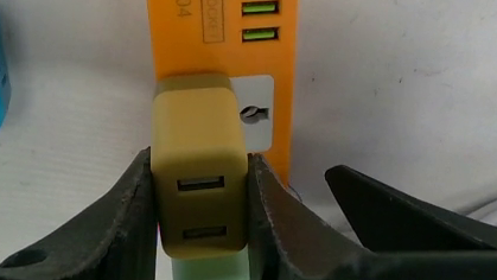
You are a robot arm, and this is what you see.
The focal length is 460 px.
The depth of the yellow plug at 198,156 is 0.124 m.
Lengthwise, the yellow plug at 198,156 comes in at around 0.056 m.
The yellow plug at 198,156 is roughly 0.026 m across.
